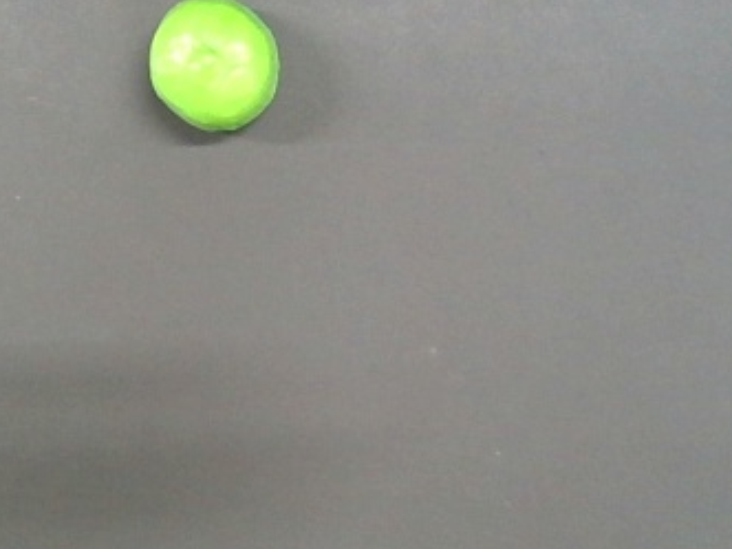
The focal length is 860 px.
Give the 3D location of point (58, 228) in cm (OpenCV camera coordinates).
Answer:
(-20.2, -3.0, 54.4)

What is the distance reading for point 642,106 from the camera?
1.833 feet

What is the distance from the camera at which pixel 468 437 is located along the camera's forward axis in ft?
1.93

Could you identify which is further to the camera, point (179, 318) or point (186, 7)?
point (179, 318)

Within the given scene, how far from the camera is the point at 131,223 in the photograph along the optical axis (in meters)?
0.55

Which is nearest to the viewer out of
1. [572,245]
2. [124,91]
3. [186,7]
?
[186,7]

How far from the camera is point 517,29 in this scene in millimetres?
544

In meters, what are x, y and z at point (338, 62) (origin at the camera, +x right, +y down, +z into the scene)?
(-0.018, -0.132, 0.539)

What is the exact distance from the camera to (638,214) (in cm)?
57.1

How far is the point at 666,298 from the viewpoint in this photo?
582mm

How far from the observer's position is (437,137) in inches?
21.74

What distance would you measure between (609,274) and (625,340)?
47 mm

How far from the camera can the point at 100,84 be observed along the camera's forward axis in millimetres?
530

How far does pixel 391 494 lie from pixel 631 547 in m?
0.17

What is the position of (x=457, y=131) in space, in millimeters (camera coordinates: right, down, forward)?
(56, -90, 552)

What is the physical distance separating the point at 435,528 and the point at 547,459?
0.299 ft

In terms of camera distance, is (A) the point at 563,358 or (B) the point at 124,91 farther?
(A) the point at 563,358

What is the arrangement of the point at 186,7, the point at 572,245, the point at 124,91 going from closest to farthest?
the point at 186,7 < the point at 124,91 < the point at 572,245

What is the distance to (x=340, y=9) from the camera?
1.752 feet

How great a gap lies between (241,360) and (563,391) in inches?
8.57

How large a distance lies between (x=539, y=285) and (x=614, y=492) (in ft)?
0.52

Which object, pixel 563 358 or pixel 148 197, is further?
pixel 563 358

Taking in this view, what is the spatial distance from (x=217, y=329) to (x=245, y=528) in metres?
0.14
